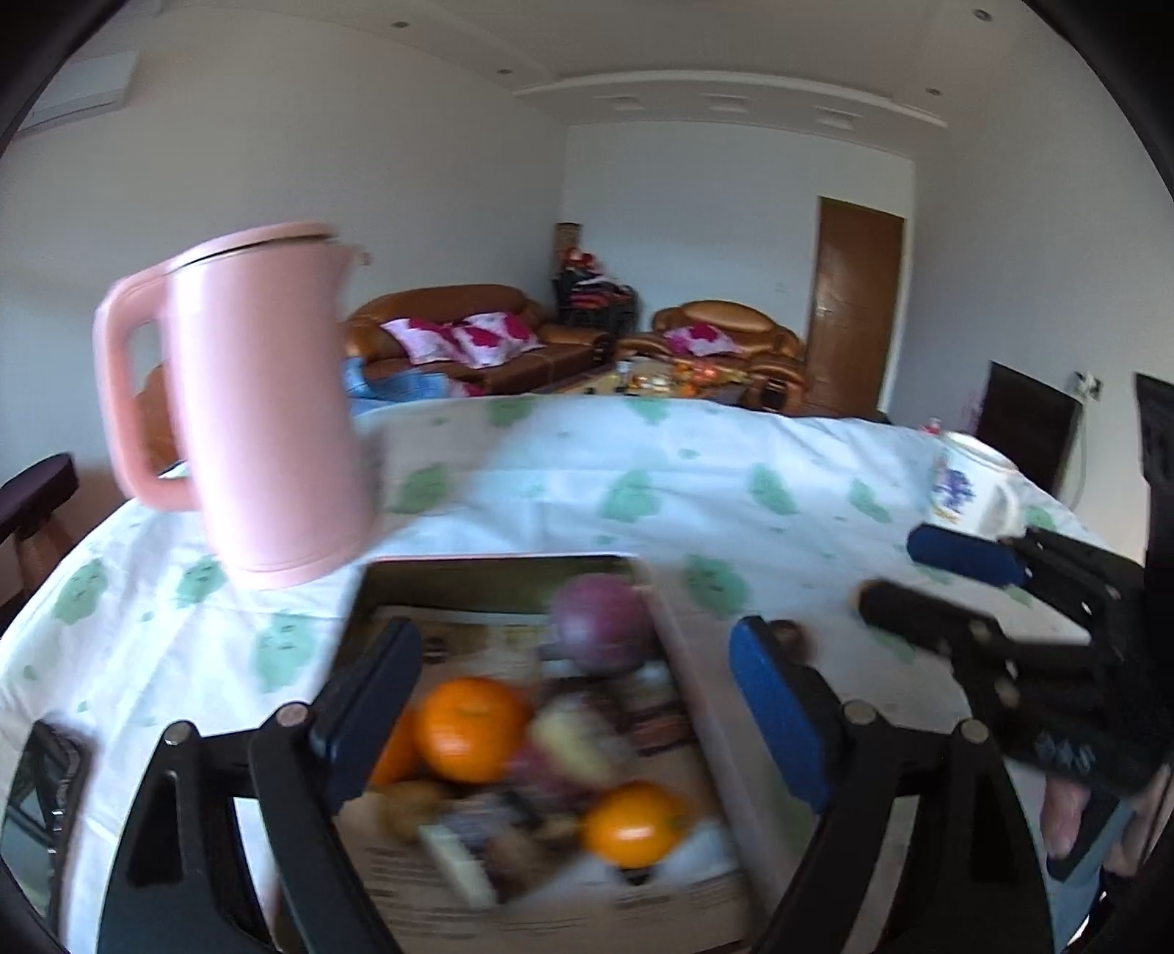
Input: If y increases upward from the bottom of the image, is the y of the pink kettle minus the y of the purple round fruit at pixel [602, 616] negative or positive?
Output: positive
Input: If someone blew on the pink kettle from the side facing the middle of the photo, which way would it drift in the image, right or left?
Output: left
Input: For a person standing opposite the camera and facing it, which side of the pink kettle is the purple round fruit at pixel [602, 616] on from their point of view, right or left?
Output: left
Input: Trimming the image from the top edge downward, which of the purple round fruit at pixel [602, 616] or the pink kettle stays visible longer?
Output: the purple round fruit
